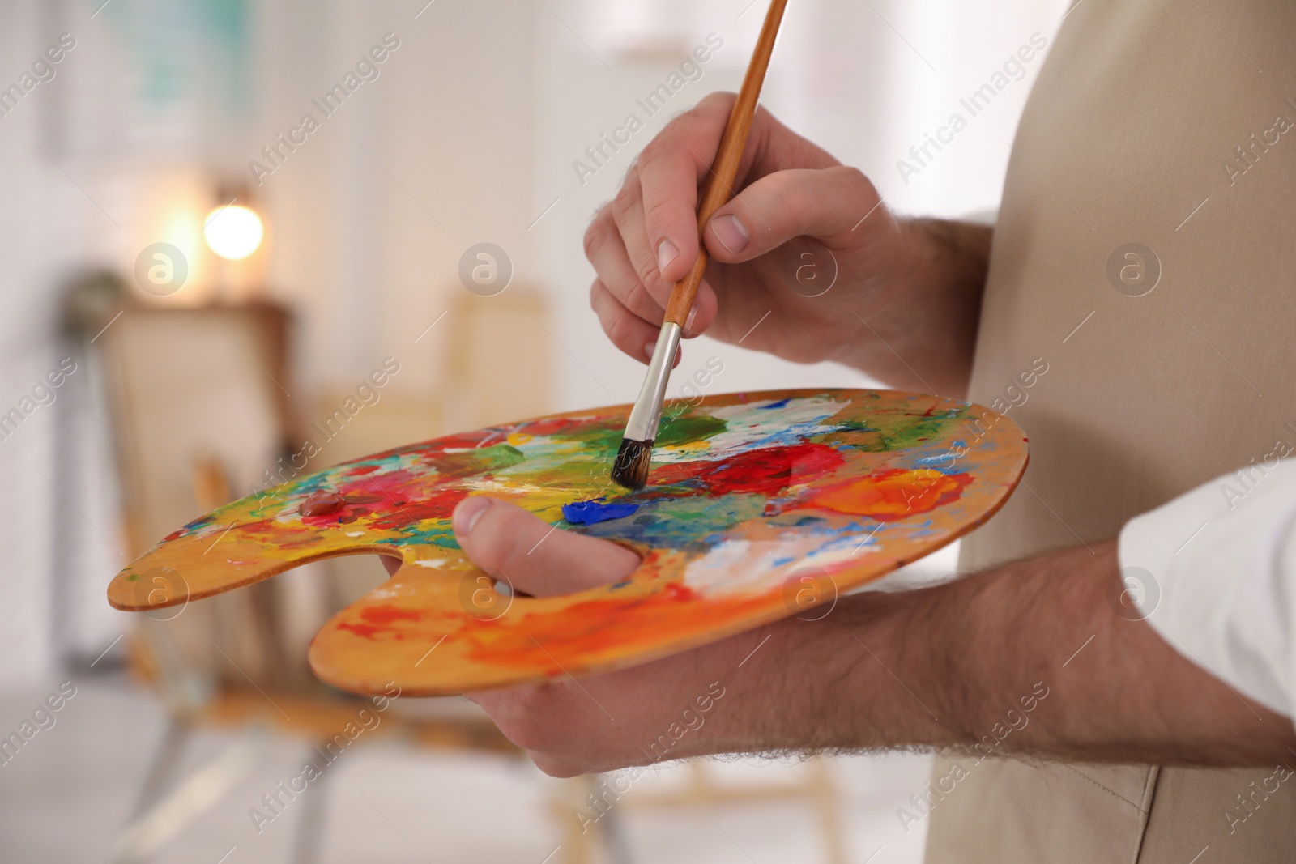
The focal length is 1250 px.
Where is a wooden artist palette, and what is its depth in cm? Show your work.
Pixel: (691, 533)
Edges: (114, 604), (1021, 468)
Apparent span = sqrt((1021 - 114)^2 + (604 - 468)^2) = 917 px
Physical span ≈ 37.0 cm
Distance from the camera = focal length * physical span / apparent span = 1250 * 37.0 / 917 = 50.4 cm
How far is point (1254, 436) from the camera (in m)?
0.519
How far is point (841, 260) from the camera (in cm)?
68.8
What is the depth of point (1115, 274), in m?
0.577
